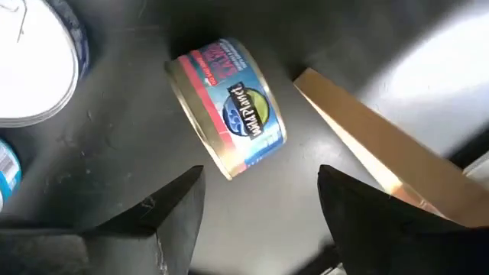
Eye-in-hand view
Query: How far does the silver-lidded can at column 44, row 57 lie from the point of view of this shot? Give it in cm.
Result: Approximately 12.8 cm.
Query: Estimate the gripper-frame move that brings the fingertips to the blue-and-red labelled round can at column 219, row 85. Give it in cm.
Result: 2.2 cm left, 3.7 cm up, 2.5 cm forward.
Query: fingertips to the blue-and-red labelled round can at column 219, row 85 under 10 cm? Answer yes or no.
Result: Yes.
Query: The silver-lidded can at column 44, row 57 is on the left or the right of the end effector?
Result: Left.
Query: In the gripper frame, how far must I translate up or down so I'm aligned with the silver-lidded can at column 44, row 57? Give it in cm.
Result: 4.9 cm up.
